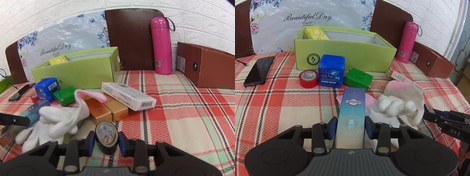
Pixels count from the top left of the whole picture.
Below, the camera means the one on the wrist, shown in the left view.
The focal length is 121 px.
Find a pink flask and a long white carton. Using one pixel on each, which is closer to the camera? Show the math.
Pink flask: pixel (161, 47), depth ≈ 32.6 cm
Long white carton: pixel (128, 95), depth ≈ 21.7 cm
Compare the depths: 21.7 < 32.6
Answer: long white carton
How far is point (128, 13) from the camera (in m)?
0.332
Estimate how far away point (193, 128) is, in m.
0.172
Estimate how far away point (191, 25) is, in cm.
30.4
